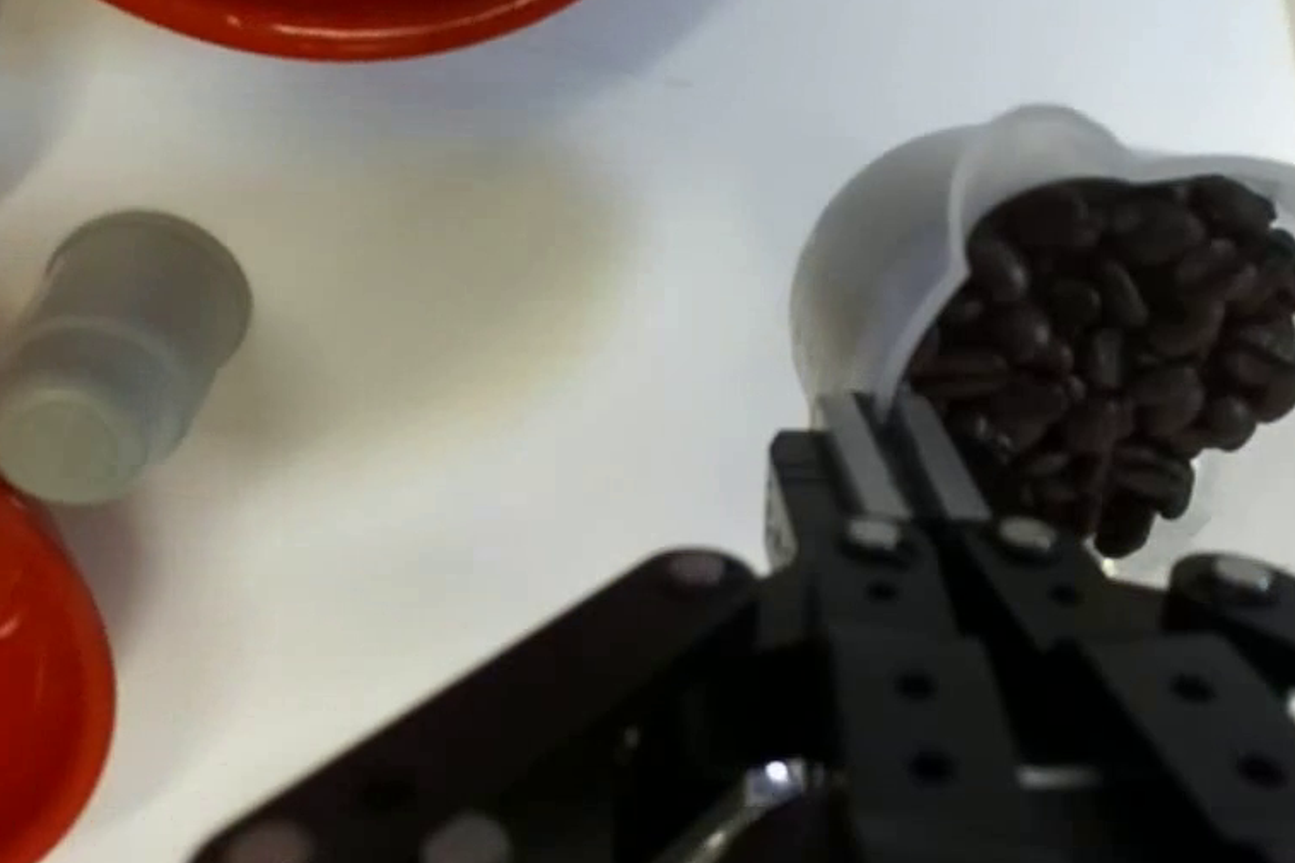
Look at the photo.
[request] check: width of the small grey shaker < 2 cm?
A: No
B: Yes
[reply] A: No
[request] Tell me the distance from the viewpoint to the small grey shaker.
A: 23.5 cm
B: 104.4 cm
C: 49.6 cm
[reply] A: 23.5 cm
